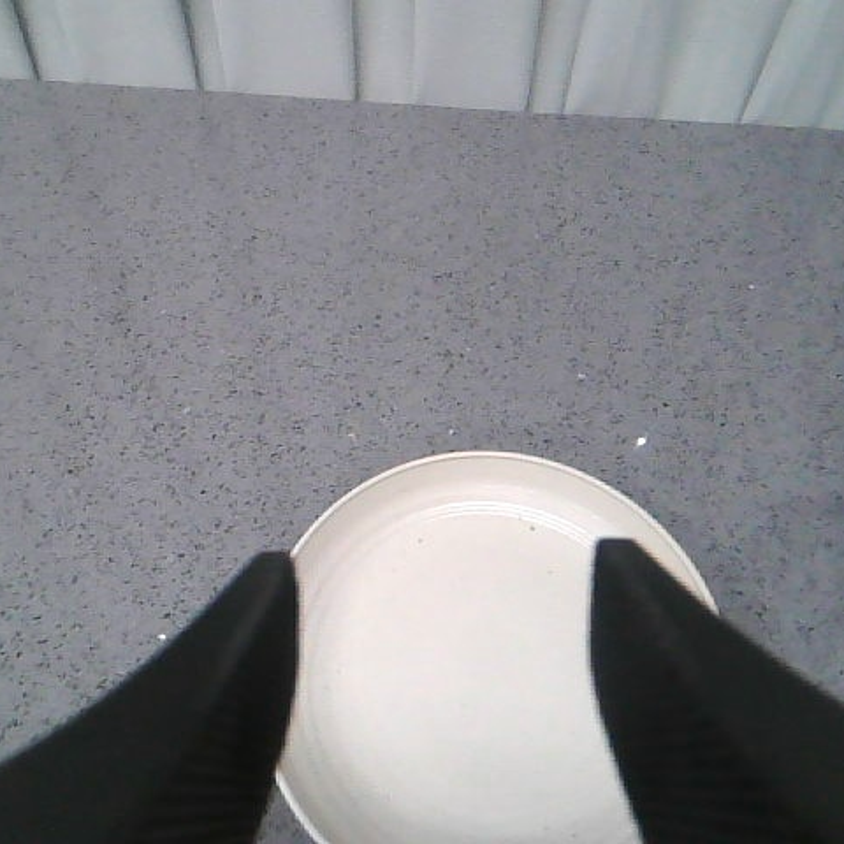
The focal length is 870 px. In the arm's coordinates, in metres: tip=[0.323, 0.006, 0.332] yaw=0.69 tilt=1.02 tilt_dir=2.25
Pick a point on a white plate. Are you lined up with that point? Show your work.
White plate: at (449, 728)
Spot straight below the gripper: below the picture
Error right in the picture ≈ 0.011 m
Error up in the picture ≈ 0.054 m
Picture right, in the arm's axes = (cos(yaw), sin(yaw)) = (cos(0.69), sin(0.69)) = (0.771, 0.637)
Picture up, in the arm's axes = (-sin(yaw), cos(yaw)) = (-0.637, 0.771)
Move = error right * picture right + error up * picture up = 0.011 * (0.771, 0.637) + 0.054 * (-0.637, 0.771) = (-0.026, 0.049) m
Goal = tip + move = (0.323, 0.006) + (-0.026, 0.049) = (0.297, 0.055) m
Distance to move = sqrt((-0.026)^2 + 0.049^2) = 0.055 m
Lined up (within 0.02 m)? 0.055 >= 0.02, so no
